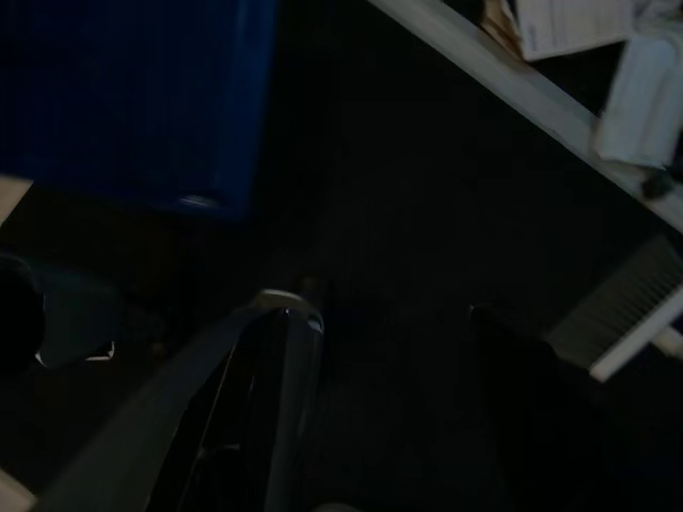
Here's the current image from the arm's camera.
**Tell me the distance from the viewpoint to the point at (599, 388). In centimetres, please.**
68.0 cm

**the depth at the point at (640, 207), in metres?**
0.667 m

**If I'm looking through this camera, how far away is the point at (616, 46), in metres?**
0.648 m

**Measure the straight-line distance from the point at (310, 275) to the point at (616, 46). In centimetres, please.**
56.8 cm

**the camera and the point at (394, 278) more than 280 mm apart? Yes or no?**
yes

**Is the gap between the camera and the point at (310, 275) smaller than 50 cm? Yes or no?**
no

